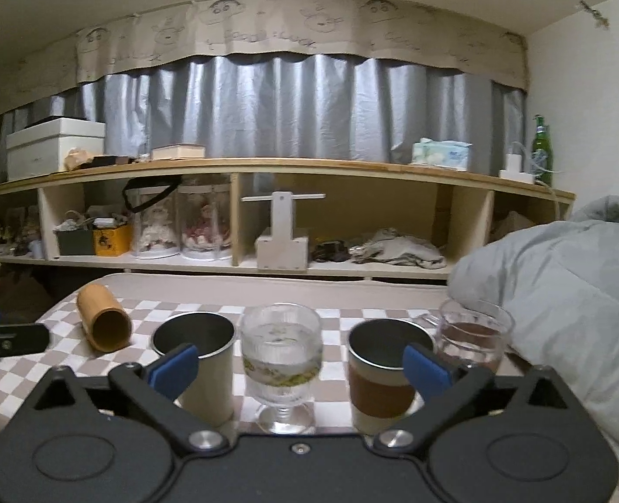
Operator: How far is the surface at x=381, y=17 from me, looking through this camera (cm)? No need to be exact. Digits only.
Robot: 93
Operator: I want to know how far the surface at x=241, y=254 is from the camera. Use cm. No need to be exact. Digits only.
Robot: 88
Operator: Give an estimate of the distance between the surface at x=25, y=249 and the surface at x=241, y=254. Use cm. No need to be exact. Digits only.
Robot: 93
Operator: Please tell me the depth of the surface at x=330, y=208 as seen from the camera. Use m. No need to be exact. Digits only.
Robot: 1.06
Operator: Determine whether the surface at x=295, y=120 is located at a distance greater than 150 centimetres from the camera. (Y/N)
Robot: N
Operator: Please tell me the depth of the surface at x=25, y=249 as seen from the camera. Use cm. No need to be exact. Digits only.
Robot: 92
